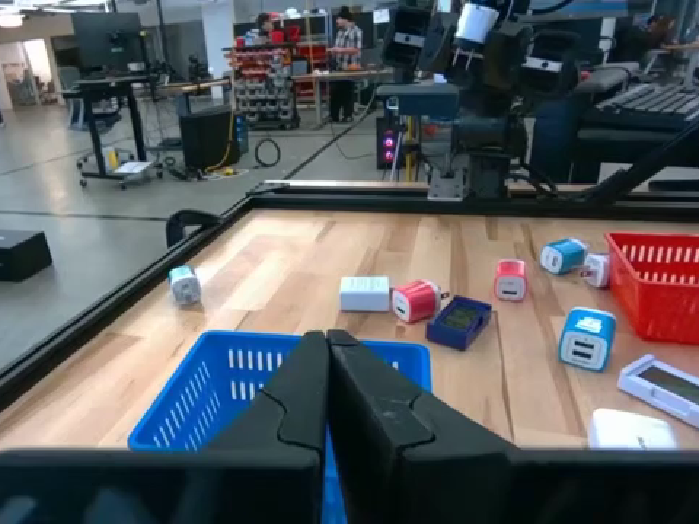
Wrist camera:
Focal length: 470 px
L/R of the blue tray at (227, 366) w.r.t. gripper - Left.
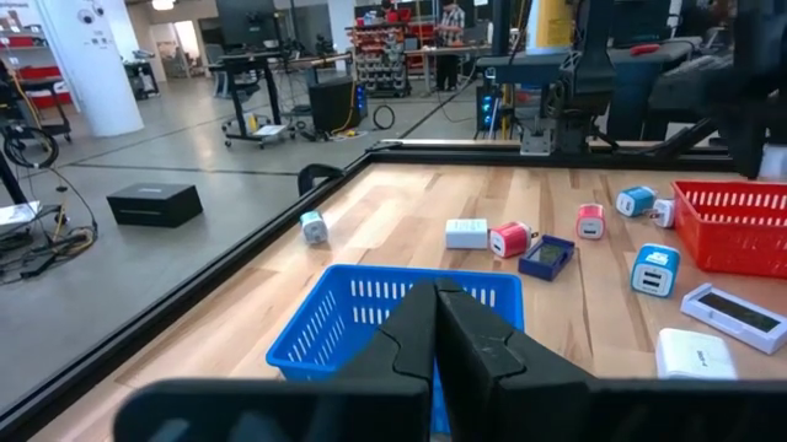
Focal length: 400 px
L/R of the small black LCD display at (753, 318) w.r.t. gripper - Right.
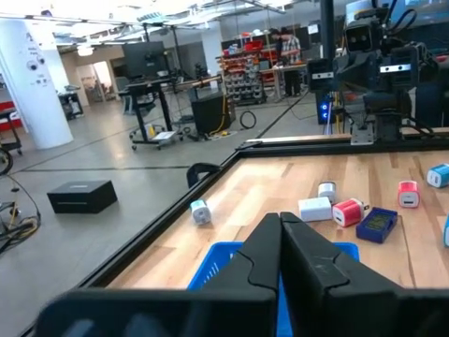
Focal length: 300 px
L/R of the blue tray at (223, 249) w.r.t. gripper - Left.
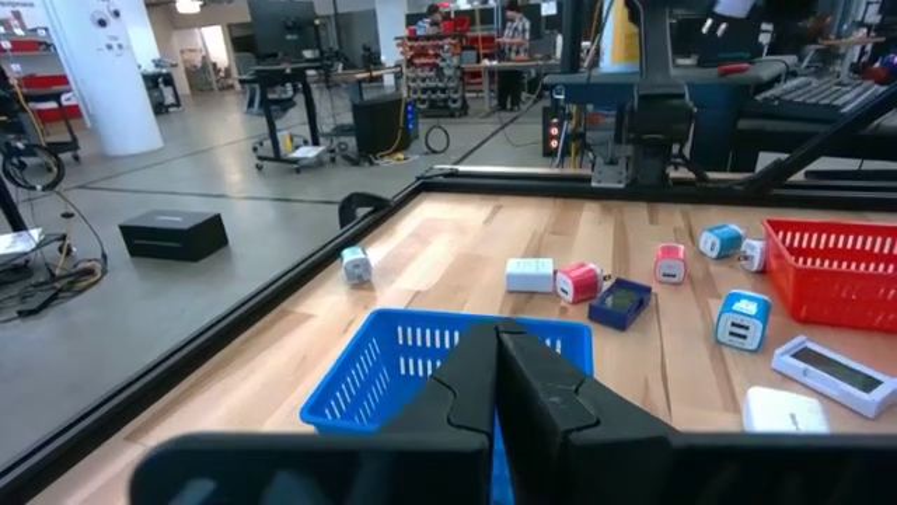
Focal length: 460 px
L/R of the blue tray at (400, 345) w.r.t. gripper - Left.
